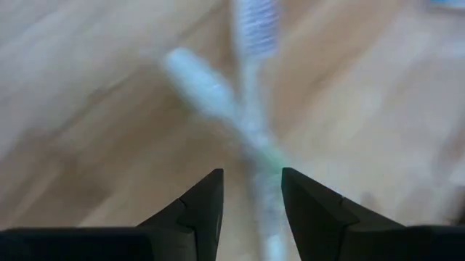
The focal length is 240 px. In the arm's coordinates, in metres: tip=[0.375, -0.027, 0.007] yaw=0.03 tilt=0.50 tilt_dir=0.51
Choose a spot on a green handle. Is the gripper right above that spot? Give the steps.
Green handle: pixel (273, 159)
Going straight down, the gripper lands at: (240, 165)
Error right in the image ≈ 0.022 m
Error up in the image ≈ 0.000 m
Image right, in the arm's axes = (cos(yaw), sin(yaw)) = (cos(0.03), sin(0.03)) = (1.000, 0.030)
Image up, in the arm's axes = (-sin(yaw), cos(yaw)) = (-0.030, 1.000)
Move = error right · image right + error up · image up = 0.022 · (1.000, 0.030) + 0.000 · (-0.030, 1.000) = (0.022, 0.001) m
New position = tip + move = (0.375, -0.027) + (0.022, 0.001) = (0.397, -0.026) m
Distance to move = √(0.022² + 0.001²) = 0.022 m
Lined up (within 0.02 m)? 0.022 ≥ 0.02, so no
